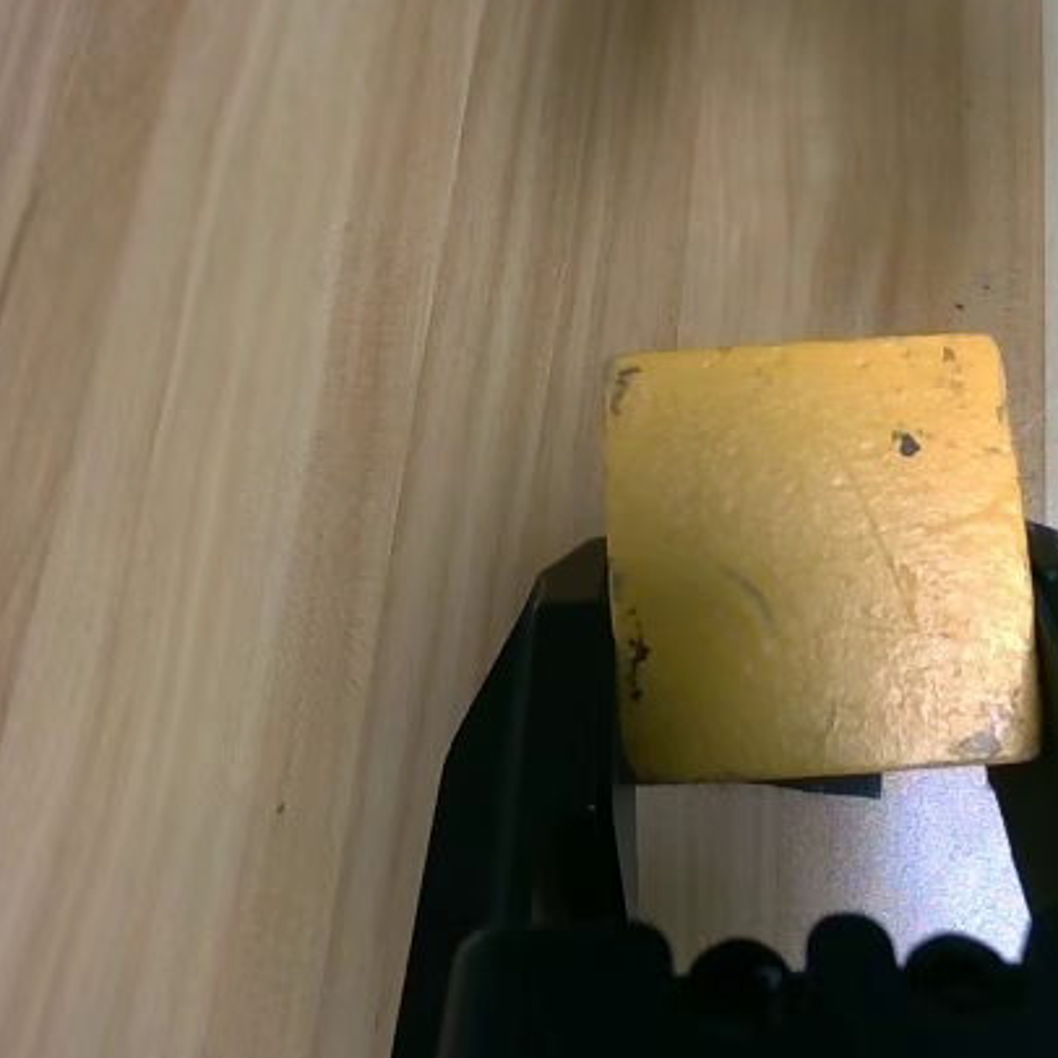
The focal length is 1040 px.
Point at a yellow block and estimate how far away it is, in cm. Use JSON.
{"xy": [822, 590], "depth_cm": 10.0}
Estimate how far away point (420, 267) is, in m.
0.239
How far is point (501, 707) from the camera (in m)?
0.095
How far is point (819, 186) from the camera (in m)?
0.241
